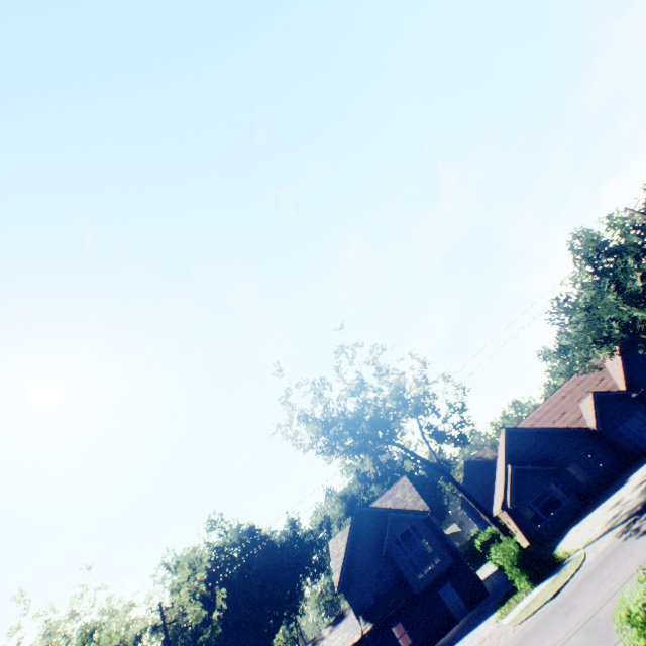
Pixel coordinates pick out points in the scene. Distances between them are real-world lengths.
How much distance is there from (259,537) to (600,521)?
53.4 m

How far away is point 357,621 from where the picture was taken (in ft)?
93.4

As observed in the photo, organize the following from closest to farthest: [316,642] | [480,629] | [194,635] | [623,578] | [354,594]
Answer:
[623,578] < [480,629] < [354,594] < [316,642] < [194,635]

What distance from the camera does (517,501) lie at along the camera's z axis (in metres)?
27.3

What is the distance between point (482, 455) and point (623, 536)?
166 feet

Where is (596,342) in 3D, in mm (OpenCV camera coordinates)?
(23114, 1666, 27344)

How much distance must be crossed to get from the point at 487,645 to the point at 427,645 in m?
12.9

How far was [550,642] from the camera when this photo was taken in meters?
11.9

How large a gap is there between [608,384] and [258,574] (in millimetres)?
57916

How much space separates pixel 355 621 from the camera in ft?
94.3

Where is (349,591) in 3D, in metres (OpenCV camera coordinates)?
(2.39, 24.06, 28.89)

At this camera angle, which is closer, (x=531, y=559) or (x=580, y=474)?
(x=531, y=559)

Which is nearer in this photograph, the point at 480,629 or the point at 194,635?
the point at 480,629

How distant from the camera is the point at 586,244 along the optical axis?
2848 cm

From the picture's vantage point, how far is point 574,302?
3017cm

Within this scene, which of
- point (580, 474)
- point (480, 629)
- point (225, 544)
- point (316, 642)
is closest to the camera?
point (480, 629)

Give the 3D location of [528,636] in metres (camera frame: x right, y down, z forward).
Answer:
(8.75, 13.36, 13.77)

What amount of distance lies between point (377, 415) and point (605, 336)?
2038cm

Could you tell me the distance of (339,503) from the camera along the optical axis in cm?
6644

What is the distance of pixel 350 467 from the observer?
241 ft

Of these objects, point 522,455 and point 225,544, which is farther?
point 225,544

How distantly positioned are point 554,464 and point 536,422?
5922 millimetres

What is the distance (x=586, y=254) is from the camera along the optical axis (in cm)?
2866
